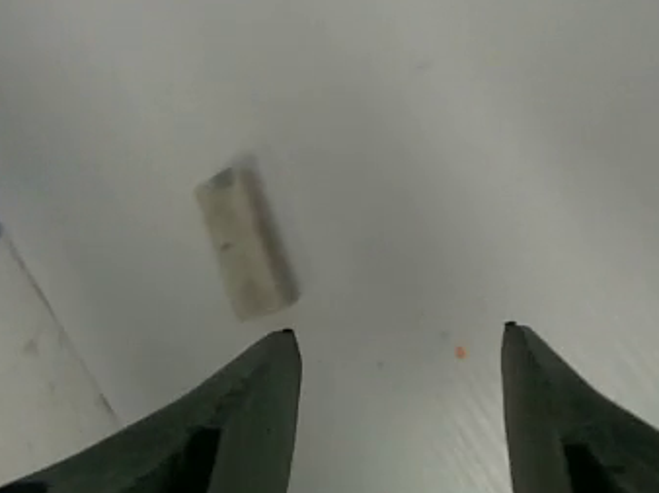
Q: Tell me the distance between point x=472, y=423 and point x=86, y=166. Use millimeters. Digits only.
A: 189
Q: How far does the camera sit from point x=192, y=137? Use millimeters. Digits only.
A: 306
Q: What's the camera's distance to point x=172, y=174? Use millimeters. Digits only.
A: 312
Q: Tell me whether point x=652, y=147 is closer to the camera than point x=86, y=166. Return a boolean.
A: true
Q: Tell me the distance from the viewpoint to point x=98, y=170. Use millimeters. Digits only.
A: 329
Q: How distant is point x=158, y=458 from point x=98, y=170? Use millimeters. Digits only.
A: 258
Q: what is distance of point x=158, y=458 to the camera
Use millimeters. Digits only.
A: 88
